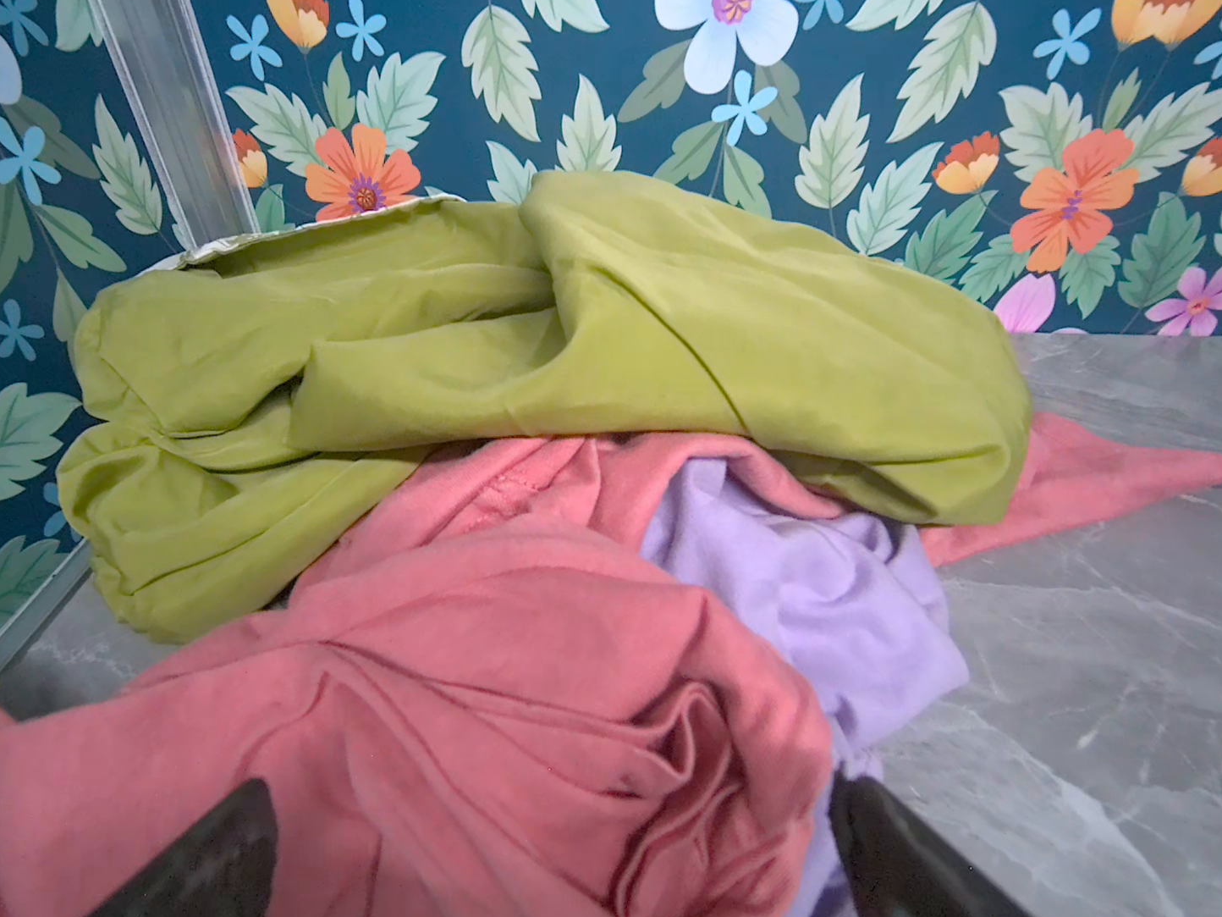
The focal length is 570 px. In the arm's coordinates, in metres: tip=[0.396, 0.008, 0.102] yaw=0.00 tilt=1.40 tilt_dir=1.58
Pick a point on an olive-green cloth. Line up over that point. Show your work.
Olive-green cloth: at (614, 306)
Spot straight below the gripper: (560, 871)
Gap right in the picture ≈ 0.016 m
Gap up in the picture ≈ 0.105 m
Picture right, in the arm's axes = (cos(yaw), sin(yaw)) = (cos(0.00), sin(0.00)) = (1.000, 0.000)
Picture up, in the arm's axes = (-sin(yaw), cos(yaw)) = (0.000, 1.000)
Move = gap right × picture right + gap up × picture up = 0.016 × (1.000, 0.000) + 0.105 × (0.000, 1.000) = (0.016, 0.105) m
New position = tip + move = (0.396, 0.008) + (0.016, 0.105) = (0.412, 0.113) m
Length of the move = √(0.016² + 0.105²) = 0.106 m
Already lined up (within 0.02 m)? 0.106 ≥ 0.02, so no
